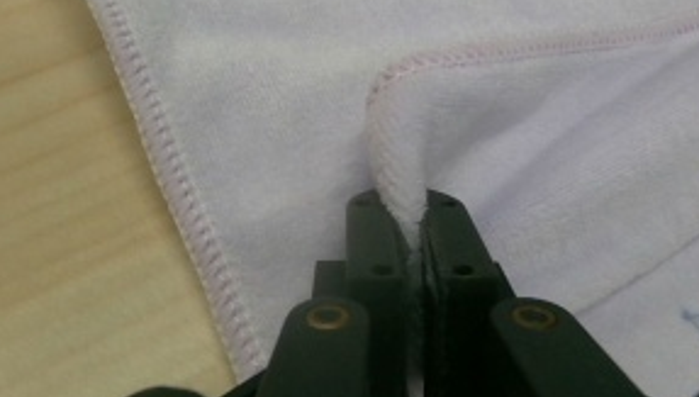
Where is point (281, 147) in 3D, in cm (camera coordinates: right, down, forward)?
(-1.4, -1.1, 11.0)

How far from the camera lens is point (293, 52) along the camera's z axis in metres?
0.125

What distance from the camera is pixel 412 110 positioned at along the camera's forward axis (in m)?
0.118

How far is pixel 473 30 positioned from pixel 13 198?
0.124 metres

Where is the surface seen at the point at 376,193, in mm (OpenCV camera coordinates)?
(6, -1, 108)

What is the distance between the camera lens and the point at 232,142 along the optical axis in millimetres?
105

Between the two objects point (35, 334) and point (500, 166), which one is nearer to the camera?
point (35, 334)

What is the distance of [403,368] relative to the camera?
3.11 inches

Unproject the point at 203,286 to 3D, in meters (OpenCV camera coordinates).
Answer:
(-0.025, 0.015, 0.091)

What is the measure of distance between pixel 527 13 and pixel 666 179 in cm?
6.4

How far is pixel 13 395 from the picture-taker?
0.306 ft

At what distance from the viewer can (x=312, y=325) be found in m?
0.069

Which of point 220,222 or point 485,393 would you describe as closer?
point 485,393

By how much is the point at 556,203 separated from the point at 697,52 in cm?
9.5

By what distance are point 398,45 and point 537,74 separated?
0.040 meters

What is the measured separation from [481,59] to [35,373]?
12.2cm

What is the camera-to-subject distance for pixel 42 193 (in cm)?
10.9

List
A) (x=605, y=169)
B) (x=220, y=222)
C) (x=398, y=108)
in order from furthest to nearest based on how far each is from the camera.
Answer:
(x=605, y=169), (x=398, y=108), (x=220, y=222)

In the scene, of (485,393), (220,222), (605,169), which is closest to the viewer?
(485,393)

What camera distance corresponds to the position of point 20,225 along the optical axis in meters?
0.106

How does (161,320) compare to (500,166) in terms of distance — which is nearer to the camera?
(161,320)

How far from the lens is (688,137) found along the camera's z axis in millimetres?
162

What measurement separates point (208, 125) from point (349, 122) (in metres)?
0.032
